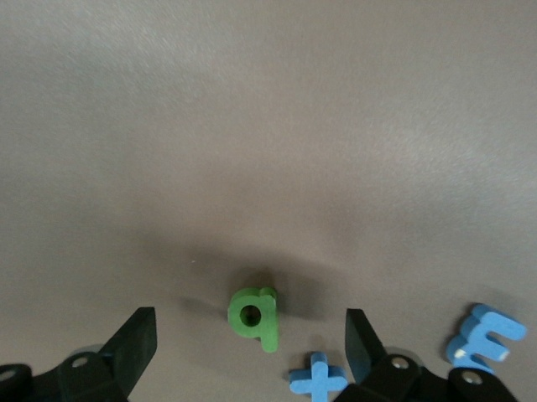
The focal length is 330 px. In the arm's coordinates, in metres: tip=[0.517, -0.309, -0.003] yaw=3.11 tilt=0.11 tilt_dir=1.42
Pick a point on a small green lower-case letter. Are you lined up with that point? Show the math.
Small green lower-case letter: at (252, 313)
Spot straight below the gripper: (250, 327)
Gap right in the image ≈ 0.001 m
Gap up in the image ≈ 0.005 m
Image right, in the arm's axes = (cos(yaw), sin(yaw)) = (cos(3.11), sin(3.11)) = (-1.000, 0.032)
Image up, in the arm's axes = (-sin(yaw), cos(yaw)) = (-0.032, -1.000)
Move = gap right × image right + gap up × image up = 0.001 × (-1.000, 0.032) + 0.005 × (-0.032, -1.000) = (-0.001, -0.005) m
Goal = tip + move = (0.517, -0.309) + (-0.001, -0.005) = (0.516, -0.314) m
Distance to move = √((-0.001)² + (-0.005)²) = 0.005 m
Lined up (within 0.02 m)? 0.005 < 0.02, so yes
